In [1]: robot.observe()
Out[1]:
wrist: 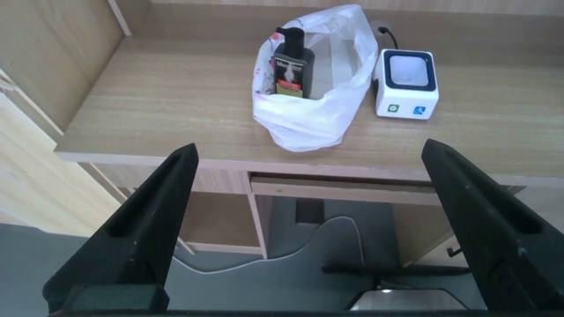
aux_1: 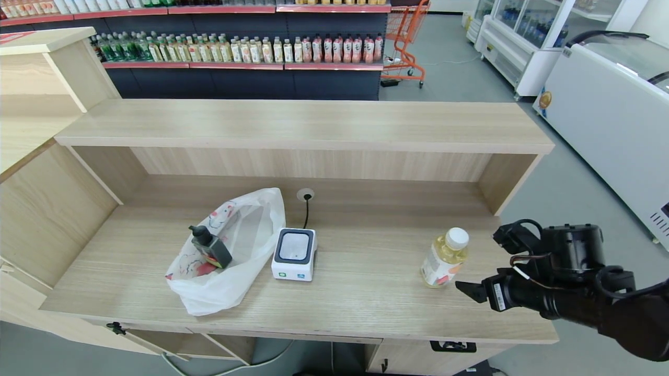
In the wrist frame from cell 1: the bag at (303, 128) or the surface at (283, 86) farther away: the surface at (283, 86)
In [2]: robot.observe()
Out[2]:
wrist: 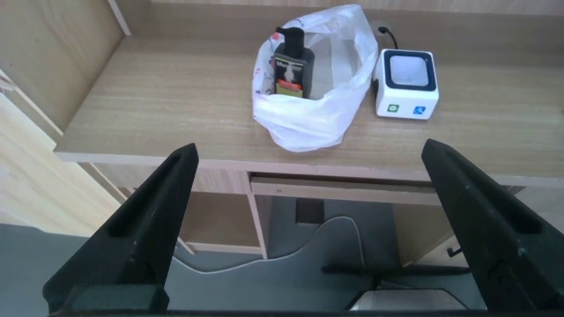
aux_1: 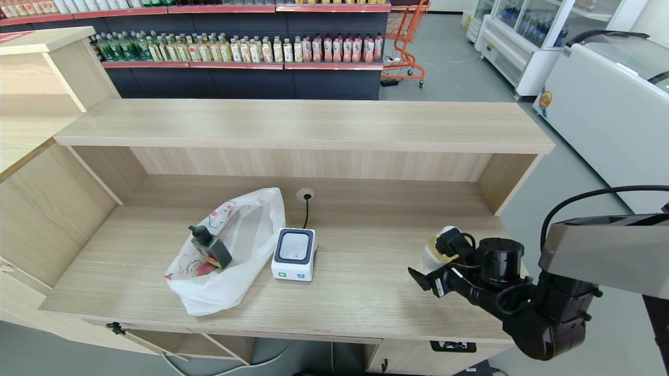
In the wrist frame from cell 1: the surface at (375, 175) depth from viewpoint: 48.8 centimeters
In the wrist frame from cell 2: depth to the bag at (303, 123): 44.2 centimeters
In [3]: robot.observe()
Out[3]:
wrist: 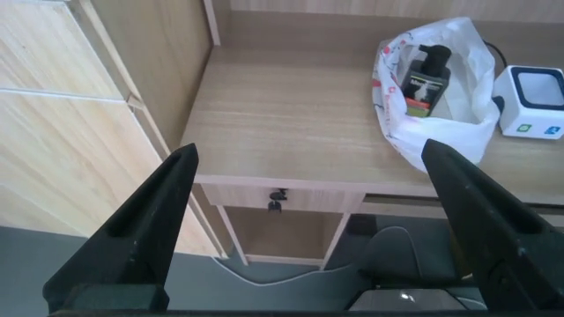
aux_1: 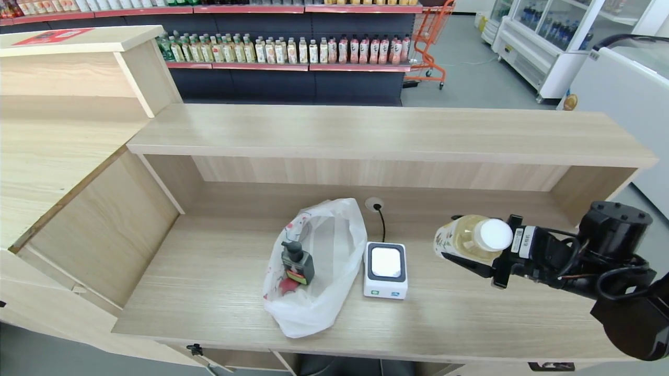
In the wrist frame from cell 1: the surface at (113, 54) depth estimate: 64.4 centimeters
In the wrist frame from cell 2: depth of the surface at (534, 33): 69.2 centimeters
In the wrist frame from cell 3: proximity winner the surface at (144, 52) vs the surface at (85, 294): the surface at (85, 294)
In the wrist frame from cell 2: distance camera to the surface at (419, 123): 52.8 centimeters
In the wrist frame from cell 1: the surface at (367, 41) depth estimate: 56.9 centimeters
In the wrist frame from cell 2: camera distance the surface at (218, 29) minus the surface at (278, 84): 16.0 centimeters
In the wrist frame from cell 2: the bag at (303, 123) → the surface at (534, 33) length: 66.8 centimeters
